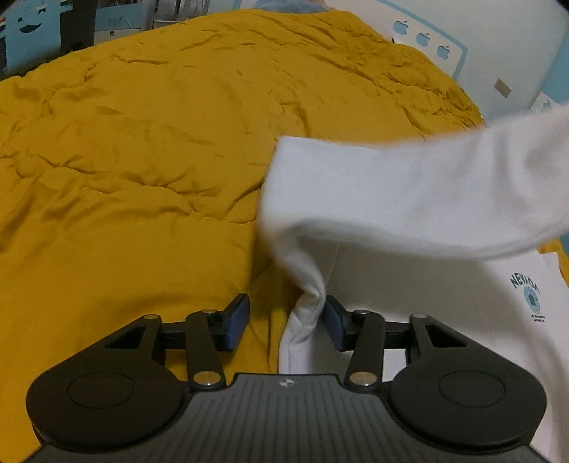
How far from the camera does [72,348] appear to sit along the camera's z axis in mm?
92

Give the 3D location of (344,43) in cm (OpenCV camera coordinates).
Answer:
(24.7, -83.5, 90.0)

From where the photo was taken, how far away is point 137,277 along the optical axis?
0.13 m

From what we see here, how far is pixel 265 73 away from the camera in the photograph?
1.410 ft

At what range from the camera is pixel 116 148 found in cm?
19.2

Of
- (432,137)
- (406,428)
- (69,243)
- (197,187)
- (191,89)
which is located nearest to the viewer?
(406,428)

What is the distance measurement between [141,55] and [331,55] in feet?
2.19

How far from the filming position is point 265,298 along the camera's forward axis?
0.506 feet

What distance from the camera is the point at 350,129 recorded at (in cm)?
35.8

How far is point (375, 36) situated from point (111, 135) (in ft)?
4.15

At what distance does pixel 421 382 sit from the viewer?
0.180ft

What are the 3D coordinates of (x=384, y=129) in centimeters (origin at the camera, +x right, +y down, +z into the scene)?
(16.8, -18.9, 41.3)

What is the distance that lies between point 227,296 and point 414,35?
1.78m

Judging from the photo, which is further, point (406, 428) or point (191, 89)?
point (191, 89)

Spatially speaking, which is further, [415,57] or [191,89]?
[415,57]

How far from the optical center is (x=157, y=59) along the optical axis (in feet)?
1.16

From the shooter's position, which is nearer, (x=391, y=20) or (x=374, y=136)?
(x=374, y=136)

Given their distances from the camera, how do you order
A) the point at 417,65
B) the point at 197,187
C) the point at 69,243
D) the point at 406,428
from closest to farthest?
1. the point at 406,428
2. the point at 69,243
3. the point at 197,187
4. the point at 417,65

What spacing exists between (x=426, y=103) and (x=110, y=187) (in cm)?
89.4

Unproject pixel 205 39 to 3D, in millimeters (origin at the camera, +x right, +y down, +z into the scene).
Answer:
(-201, -490, 498)

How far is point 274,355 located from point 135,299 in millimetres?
81

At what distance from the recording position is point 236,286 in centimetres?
15.5

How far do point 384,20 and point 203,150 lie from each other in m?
1.63
